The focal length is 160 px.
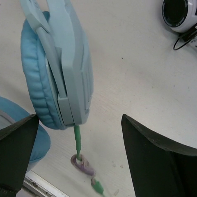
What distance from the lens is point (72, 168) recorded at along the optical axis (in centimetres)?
32.4

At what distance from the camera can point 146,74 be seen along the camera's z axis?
36.2 cm

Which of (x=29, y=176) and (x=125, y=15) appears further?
(x=125, y=15)

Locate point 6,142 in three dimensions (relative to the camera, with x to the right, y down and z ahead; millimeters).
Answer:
(-52, 25, 85)

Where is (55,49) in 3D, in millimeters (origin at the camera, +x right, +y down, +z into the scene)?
(-31, -35, 112)

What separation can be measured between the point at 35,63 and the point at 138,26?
1.086 ft

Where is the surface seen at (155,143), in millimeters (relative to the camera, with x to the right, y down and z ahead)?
(30, 24, 86)

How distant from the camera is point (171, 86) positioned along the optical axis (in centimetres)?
36.3

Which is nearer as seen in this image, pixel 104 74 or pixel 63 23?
pixel 63 23

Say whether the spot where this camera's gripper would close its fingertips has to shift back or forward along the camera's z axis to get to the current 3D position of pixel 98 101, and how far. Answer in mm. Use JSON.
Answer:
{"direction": "forward", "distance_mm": 199}

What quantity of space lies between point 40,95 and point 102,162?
25.8 centimetres

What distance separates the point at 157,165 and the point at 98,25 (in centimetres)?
35.2

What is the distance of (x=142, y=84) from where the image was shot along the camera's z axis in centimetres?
35.9

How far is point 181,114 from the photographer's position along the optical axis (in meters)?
0.356

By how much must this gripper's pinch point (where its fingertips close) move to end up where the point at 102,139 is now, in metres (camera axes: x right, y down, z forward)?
(0.025, 0.067, 0.188)

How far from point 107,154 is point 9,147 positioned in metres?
0.268

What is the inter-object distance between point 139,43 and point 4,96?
1.056 feet

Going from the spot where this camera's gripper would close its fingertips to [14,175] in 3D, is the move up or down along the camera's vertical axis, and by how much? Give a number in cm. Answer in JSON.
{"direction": "down", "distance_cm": 3.1}

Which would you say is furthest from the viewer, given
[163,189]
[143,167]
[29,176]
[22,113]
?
[29,176]

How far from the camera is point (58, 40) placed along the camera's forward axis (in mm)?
113

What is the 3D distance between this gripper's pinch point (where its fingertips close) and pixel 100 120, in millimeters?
197

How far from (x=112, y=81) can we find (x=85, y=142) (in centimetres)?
14.3

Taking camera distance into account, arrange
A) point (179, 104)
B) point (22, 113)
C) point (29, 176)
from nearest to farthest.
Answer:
point (22, 113) < point (29, 176) < point (179, 104)

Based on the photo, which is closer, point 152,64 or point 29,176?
point 29,176

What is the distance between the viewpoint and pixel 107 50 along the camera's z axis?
1.193 feet

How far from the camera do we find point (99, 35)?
14.46 inches

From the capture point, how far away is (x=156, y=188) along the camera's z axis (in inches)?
3.26
